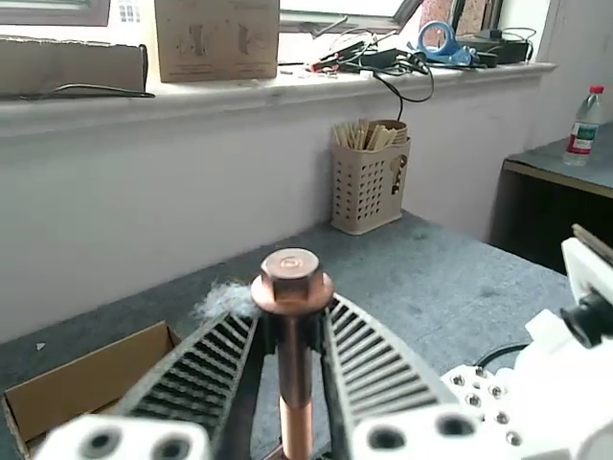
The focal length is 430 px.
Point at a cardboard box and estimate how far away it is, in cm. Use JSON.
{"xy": [212, 38], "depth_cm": 58.1}
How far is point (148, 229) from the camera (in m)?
0.58
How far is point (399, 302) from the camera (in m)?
0.60
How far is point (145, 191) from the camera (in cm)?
55.3
